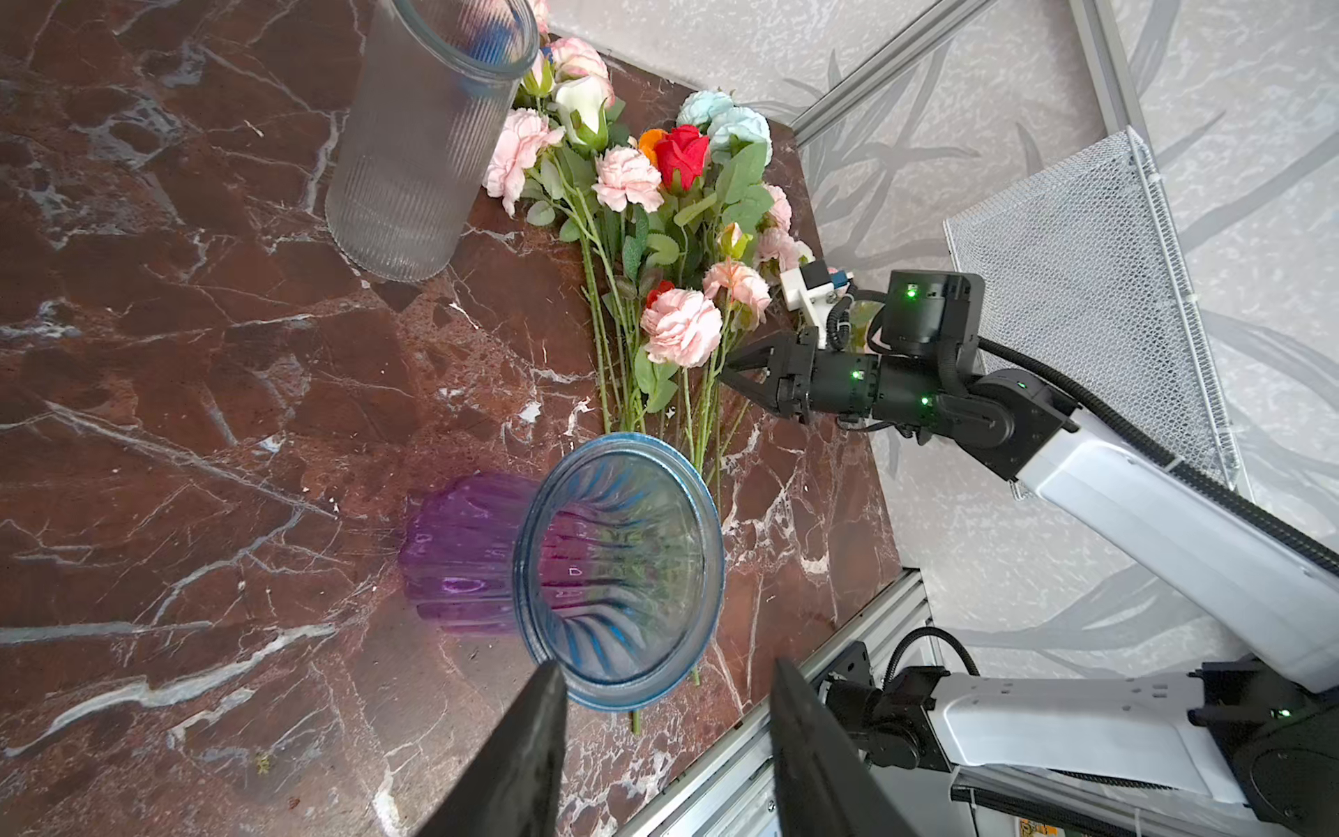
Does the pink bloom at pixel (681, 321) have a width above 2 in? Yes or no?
yes

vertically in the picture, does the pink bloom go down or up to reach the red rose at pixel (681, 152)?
up

